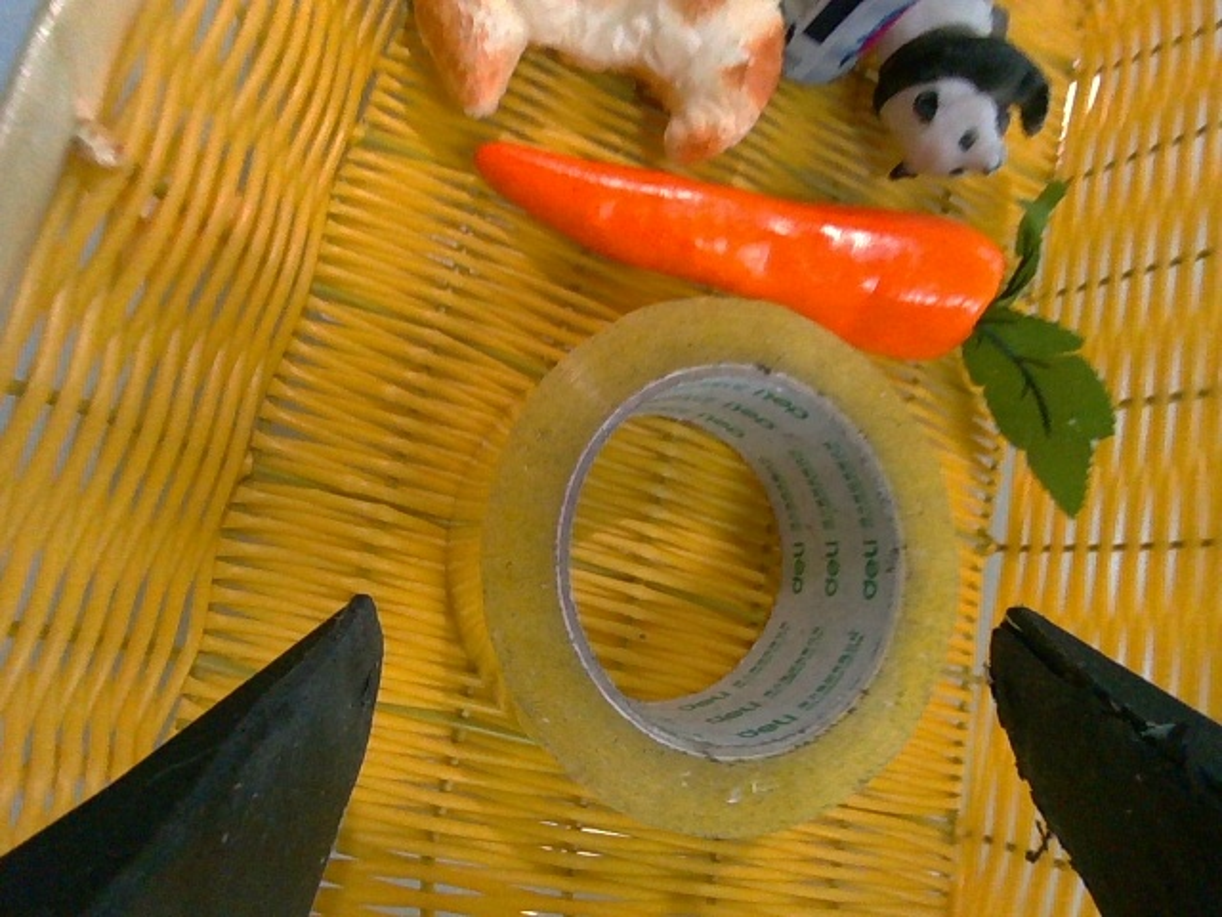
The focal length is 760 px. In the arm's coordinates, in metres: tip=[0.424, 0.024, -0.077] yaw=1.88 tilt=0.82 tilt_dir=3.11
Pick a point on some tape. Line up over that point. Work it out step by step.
Tape: at (512, 572)
Where the gripper would land: (575, 633)
Offset right in the picture ≈ -0.012 m
Offset up in the picture ≈ 0.010 m
Picture right, in the arm's axes = (cos(yaw), sin(yaw)) = (cos(1.88), sin(1.88)) = (-0.304, 0.953)
Picture up, in the arm's axes = (-sin(yaw), cos(yaw)) = (-0.953, -0.304)
Move = offset right × picture right + offset up × picture up = -0.012 × (-0.304, 0.953) + 0.010 × (-0.953, -0.304) = (-0.006, -0.014) m
Target = tip + move = (0.424, 0.024) + (-0.006, -0.014) = (0.418, 0.010) m
Distance to move = √((-0.006)² + (-0.014)²) = 0.015 m
Lined up to begin with (within 0.02 m)? 0.015 < 0.02, so yes
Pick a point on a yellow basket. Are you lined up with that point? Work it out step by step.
Yellow basket: at (189, 383)
Where the gripper would land: (575, 633)
Offset right in the picture ≈ -0.073 m
Offset up in the picture ≈ 0.047 m
Picture right, in the arm's axes = (cos(yaw), sin(yaw)) = (cos(1.88), sin(1.88)) = (-0.304, 0.953)
Picture up, in the arm's axes = (-sin(yaw), cos(yaw)) = (-0.953, -0.304)
Move = offset right × picture right + offset up × picture up = -0.073 × (-0.304, 0.953) + 0.047 × (-0.953, -0.304) = (-0.023, -0.084) m
Target = tip + move = (0.424, 0.024) + (-0.023, -0.084) = (0.401, -0.060) m
Distance to move = √((-0.023)² + (-0.084)²) = 0.087 m
Lined up (within 0.02 m)? 0.087 ≥ 0.02, so no
